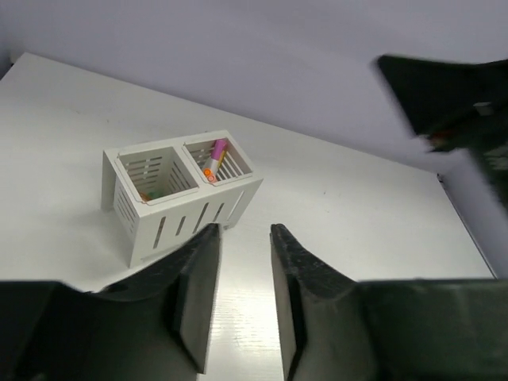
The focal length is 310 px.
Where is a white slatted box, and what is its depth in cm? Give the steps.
Pixel: (167, 167)
Edge pixels: (115, 210), (246, 156)
Apparent size = sqrt((246 - 115)^2 + (210 - 156)^2) = 142 px
True size: about 20.1 cm
Distance = focal length * true size / apparent size = 310 * 20.1 / 142 = 43.9 cm
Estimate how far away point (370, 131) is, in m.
0.844
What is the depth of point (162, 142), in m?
0.419
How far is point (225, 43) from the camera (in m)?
0.634
